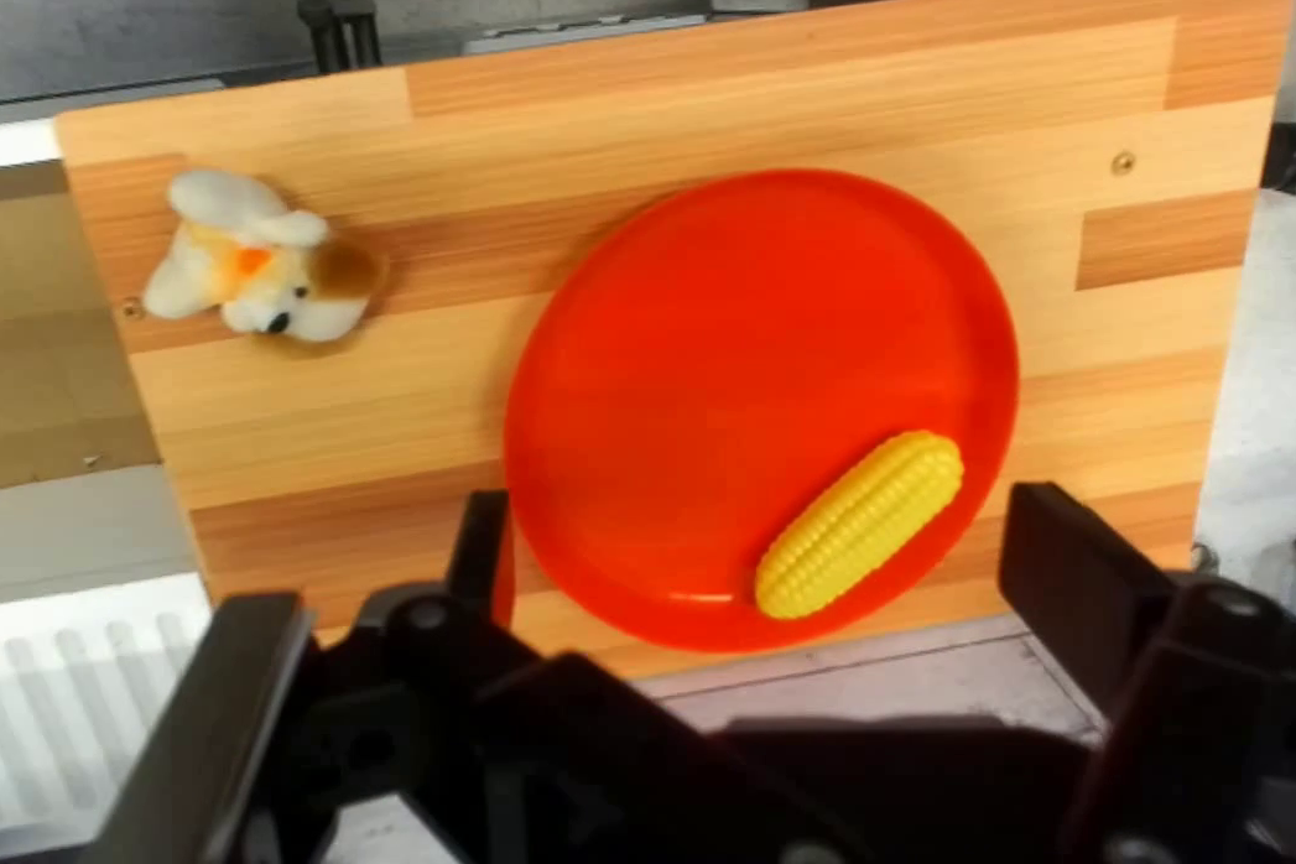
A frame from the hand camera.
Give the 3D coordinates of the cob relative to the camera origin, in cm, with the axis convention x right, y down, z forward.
(9.4, 4.0, 34.0)
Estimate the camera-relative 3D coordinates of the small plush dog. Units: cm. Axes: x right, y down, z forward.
(-9.9, -4.5, 26.5)
